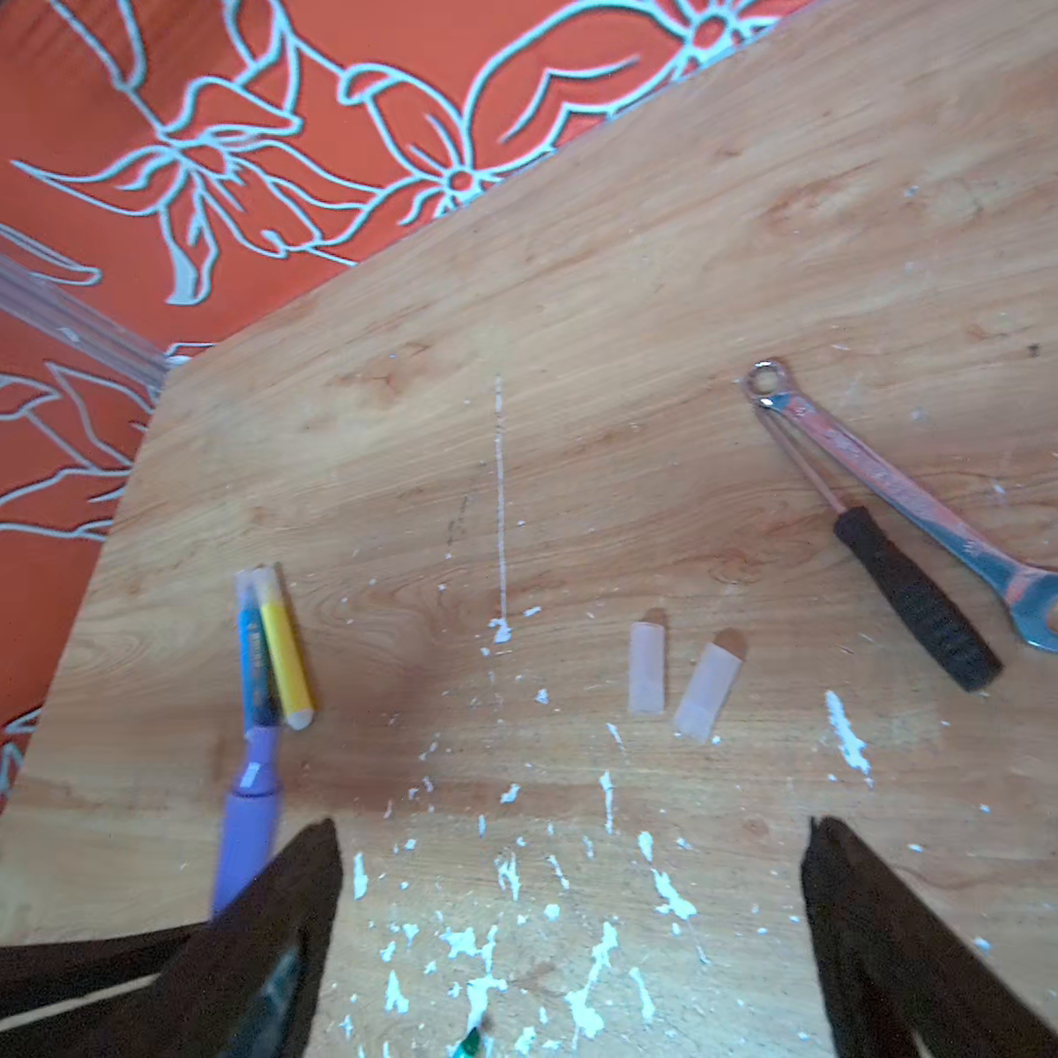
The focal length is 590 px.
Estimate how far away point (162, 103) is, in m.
0.492
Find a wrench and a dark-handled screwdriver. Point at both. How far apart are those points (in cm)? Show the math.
Wrench: at (1030, 589), depth: about 20.5 cm
Dark-handled screwdriver: at (930, 614), depth: about 20.6 cm
Gap across the image: about 3.5 cm
Depth gap = 20.6 - 20.5 = 0.1 cm
Straight-line distance = sqrt(gap across the image^2 + depth gap^2) = sqrt(3.5^2 + 0.1^2) = 3.5 cm
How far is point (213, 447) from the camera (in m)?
0.601
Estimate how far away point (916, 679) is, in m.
0.216
